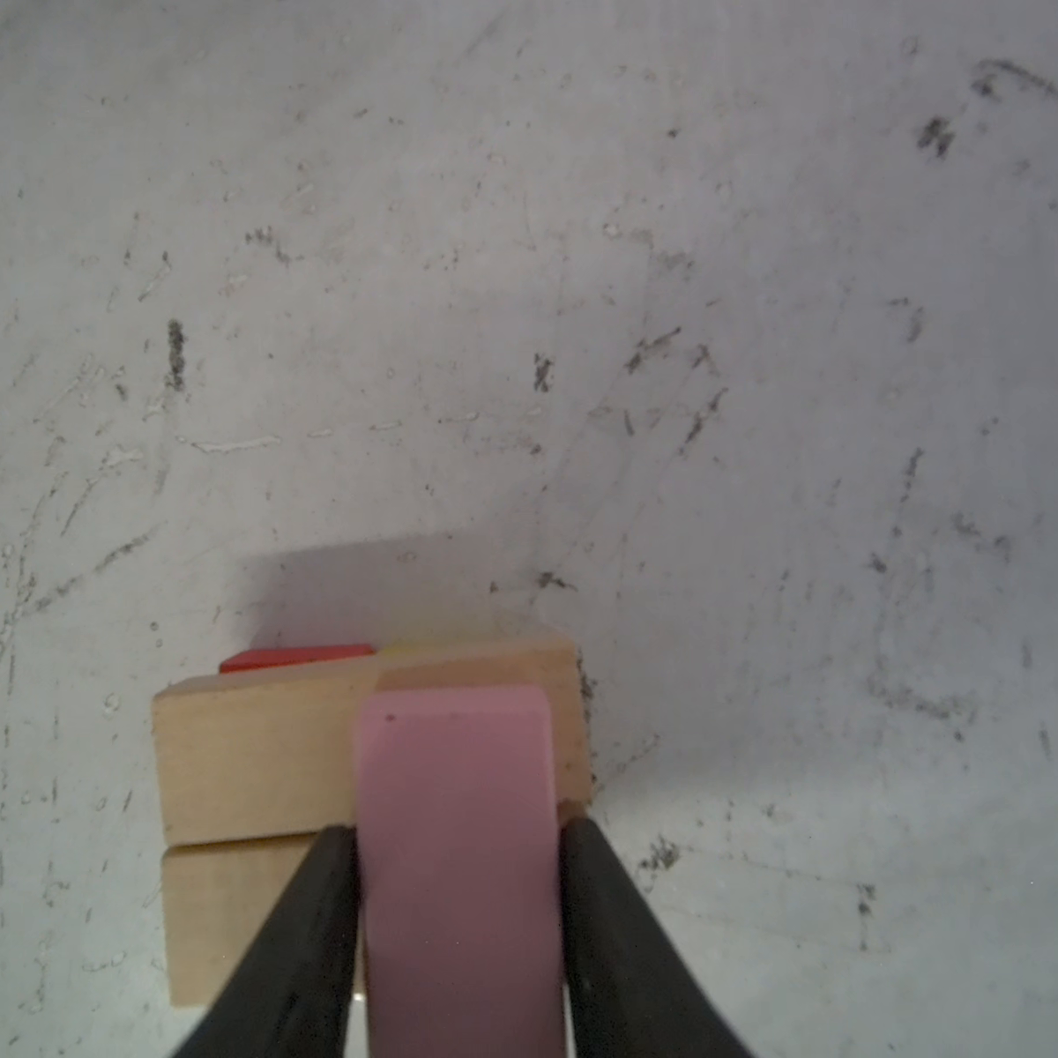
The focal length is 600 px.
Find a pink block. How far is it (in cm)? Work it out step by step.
Pixel: (453, 751)
Opposite edges: (361, 878), (558, 871)
Size in pixels = √((558 - 361)² + (878 - 871)²) = 197 px
True size ≈ 2.8 cm
Depth = focal length · true size / size in pixels = 600 · 2.8 / 197 = 8.5 cm
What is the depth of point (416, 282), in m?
0.14
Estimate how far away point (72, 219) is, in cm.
14.1
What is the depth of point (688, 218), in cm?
13.1
